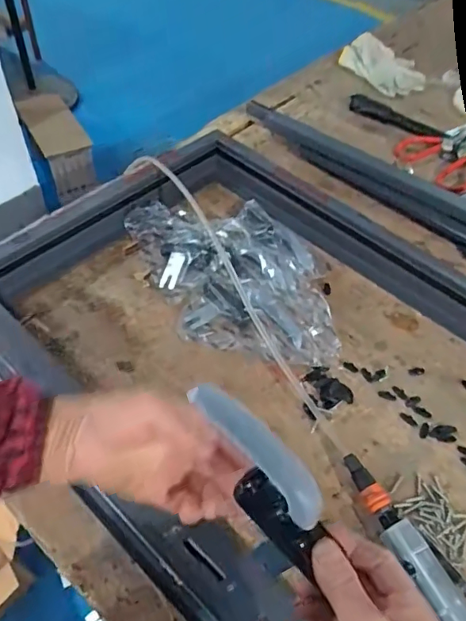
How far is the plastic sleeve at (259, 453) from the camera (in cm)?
32.6
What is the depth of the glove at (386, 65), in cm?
113.6
